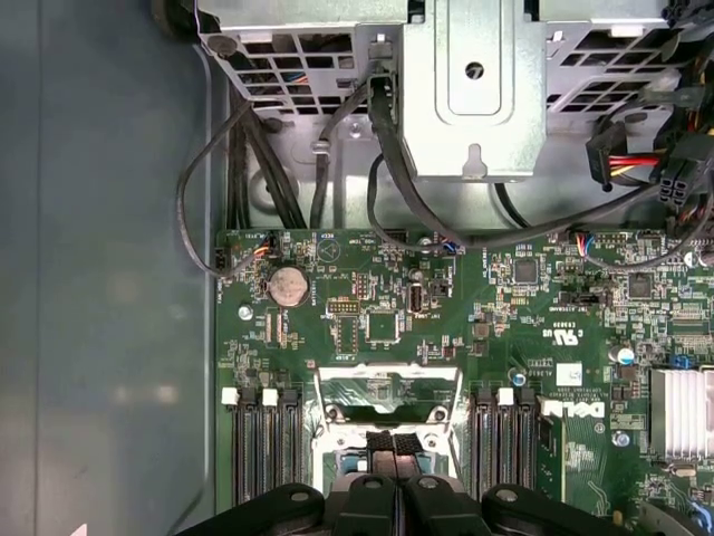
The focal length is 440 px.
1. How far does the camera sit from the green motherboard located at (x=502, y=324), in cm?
22.8
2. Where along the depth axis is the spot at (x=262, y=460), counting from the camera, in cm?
23.0
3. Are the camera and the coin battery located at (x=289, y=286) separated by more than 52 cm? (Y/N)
N
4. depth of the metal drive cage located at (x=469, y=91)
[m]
0.148
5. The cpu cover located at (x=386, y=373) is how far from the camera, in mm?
230
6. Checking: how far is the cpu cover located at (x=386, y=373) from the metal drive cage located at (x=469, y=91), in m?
0.142
